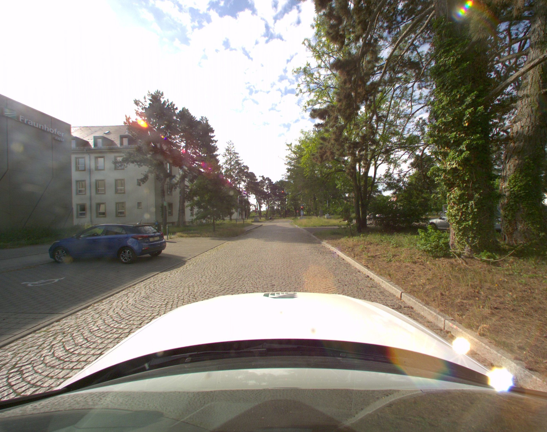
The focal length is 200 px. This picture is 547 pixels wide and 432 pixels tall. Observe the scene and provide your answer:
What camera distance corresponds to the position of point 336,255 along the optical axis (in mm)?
7755

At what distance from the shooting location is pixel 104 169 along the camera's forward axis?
30.5 metres

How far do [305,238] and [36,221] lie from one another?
20472 mm

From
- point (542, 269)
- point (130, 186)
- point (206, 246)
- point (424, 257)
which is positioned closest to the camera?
point (542, 269)

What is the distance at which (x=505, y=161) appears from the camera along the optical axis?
6.08m

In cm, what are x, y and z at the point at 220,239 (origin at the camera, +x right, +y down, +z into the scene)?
(-431, 185, 1546)

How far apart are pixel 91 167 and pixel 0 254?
2719 centimetres

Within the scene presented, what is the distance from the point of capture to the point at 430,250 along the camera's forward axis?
5517mm

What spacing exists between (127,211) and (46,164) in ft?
48.2

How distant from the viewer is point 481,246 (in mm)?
4641

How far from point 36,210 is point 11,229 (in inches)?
185

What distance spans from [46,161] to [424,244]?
83.9ft

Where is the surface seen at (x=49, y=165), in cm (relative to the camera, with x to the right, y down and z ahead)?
(-1860, -394, 1671)

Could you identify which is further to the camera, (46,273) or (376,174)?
(376,174)

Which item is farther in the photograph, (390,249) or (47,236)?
(47,236)

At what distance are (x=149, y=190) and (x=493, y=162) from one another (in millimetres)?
35099

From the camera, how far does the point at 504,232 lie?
581cm

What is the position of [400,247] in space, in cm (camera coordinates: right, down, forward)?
(353, 92, 587)

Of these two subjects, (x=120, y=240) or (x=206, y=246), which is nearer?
(x=120, y=240)

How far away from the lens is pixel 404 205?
12.0 metres

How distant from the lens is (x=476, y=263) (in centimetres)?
431

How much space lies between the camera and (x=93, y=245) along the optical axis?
763 centimetres

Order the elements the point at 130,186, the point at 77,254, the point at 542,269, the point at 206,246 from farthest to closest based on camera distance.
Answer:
the point at 130,186 → the point at 206,246 → the point at 77,254 → the point at 542,269
